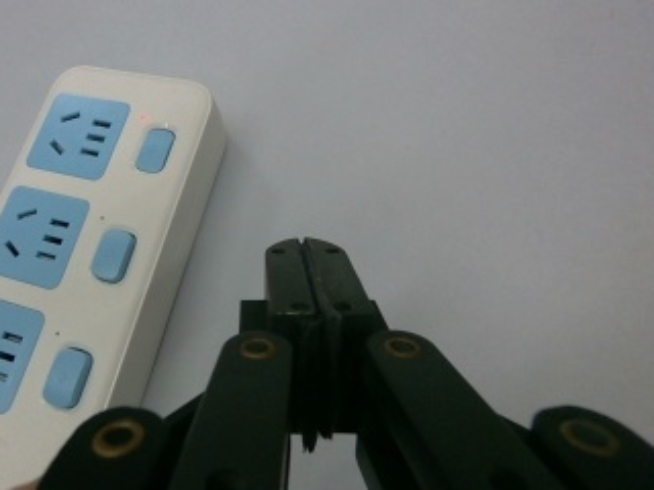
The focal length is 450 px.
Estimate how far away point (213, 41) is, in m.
0.214
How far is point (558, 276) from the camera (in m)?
0.160
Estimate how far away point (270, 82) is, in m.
0.202
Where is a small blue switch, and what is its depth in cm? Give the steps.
Position in the image: (72, 366)
Edge pixels: (56, 407), (78, 350)
Size in pixels = √((78 - 56)² + (407 - 350)²) = 61 px
Physical size ≈ 1.8 cm
Depth = focal length · physical size / size in pixels = 450 · 1.8 / 61 = 13.3 cm
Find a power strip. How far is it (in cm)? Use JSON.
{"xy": [43, 350], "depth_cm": 14.6}
